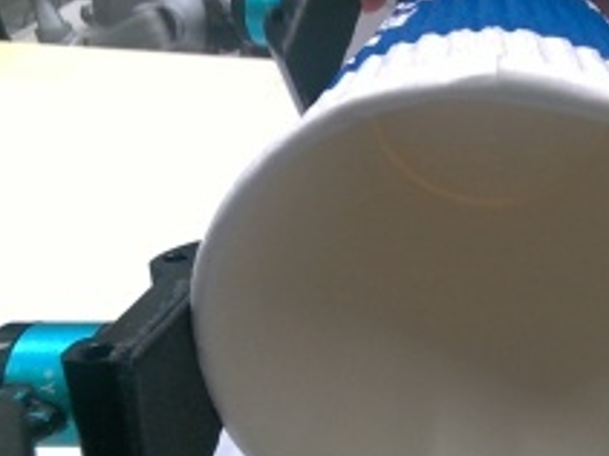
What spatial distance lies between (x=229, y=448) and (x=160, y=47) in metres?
1.753

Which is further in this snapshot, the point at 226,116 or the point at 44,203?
the point at 226,116

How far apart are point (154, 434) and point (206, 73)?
48.6 cm

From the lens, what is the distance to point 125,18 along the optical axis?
190.4cm

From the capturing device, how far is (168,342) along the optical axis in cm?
7.7

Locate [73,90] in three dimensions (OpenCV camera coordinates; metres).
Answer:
(-0.171, -0.103, 0.519)

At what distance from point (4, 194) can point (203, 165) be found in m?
0.114

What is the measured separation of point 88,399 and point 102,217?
0.321m

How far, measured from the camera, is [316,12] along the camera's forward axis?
0.534ft

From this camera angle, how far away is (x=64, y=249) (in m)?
0.358

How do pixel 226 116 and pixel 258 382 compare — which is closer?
pixel 258 382

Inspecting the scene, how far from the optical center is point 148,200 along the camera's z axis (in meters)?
0.390

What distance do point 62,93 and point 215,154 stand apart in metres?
0.157

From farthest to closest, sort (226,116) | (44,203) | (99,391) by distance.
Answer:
(226,116), (44,203), (99,391)

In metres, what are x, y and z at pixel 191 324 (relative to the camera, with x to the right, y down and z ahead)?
(-0.014, 0.012, 0.081)

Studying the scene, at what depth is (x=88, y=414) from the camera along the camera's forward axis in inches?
2.82

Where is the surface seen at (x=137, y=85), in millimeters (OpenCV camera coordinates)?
(-126, -110, 521)

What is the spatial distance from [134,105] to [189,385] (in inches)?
17.26

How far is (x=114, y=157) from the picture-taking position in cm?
43.3

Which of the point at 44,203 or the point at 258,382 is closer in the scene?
the point at 258,382

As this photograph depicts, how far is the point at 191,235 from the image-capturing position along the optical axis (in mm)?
359

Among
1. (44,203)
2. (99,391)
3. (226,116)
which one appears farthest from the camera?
(226,116)

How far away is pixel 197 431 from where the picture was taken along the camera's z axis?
0.278 ft
